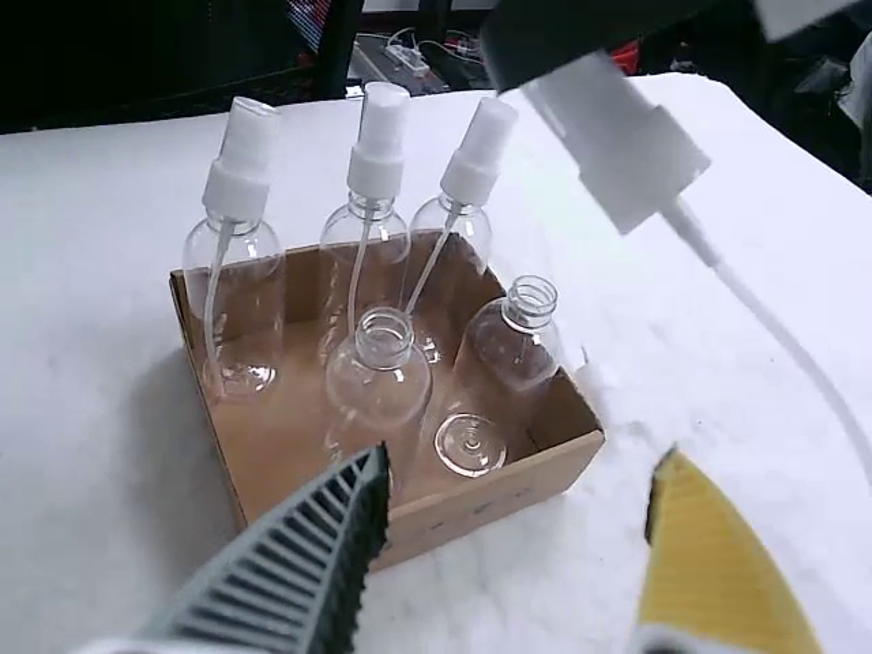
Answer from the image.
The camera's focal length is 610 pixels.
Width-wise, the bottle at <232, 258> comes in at 1.6 in.
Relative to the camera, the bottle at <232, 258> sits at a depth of 10.2 in.
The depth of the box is 12.3 in.
